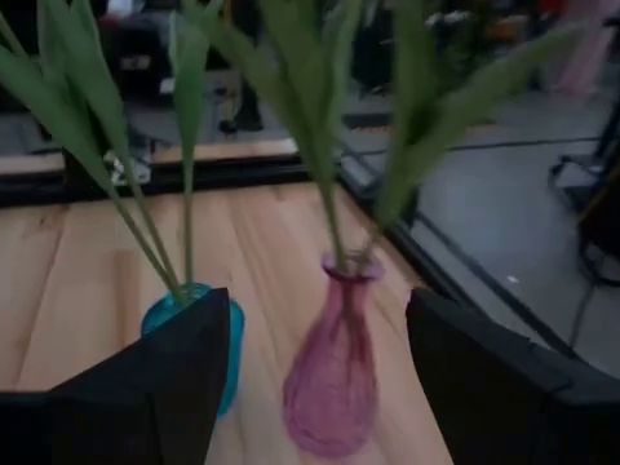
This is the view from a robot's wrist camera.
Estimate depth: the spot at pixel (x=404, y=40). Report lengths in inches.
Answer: 6.0 in, roughly.
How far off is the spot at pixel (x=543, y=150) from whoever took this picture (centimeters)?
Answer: The camera is 322.3 cm from the spot at pixel (x=543, y=150).
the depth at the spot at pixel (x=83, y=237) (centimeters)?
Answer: I'd estimate 47.3 cm.
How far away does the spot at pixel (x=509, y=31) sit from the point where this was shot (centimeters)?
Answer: Looks like 434.6 cm.
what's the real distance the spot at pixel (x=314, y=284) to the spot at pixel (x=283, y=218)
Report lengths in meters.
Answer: Around 0.137 m, point to point.
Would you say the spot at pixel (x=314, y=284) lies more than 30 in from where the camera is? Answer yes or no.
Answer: No.
